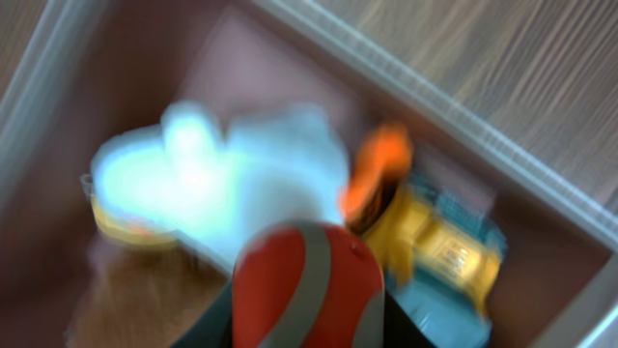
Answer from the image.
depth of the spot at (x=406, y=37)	171 mm
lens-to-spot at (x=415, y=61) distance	173 mm
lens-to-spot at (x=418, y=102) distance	176 mm
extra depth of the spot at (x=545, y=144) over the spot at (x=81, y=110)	38 mm
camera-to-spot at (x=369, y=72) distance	176 mm
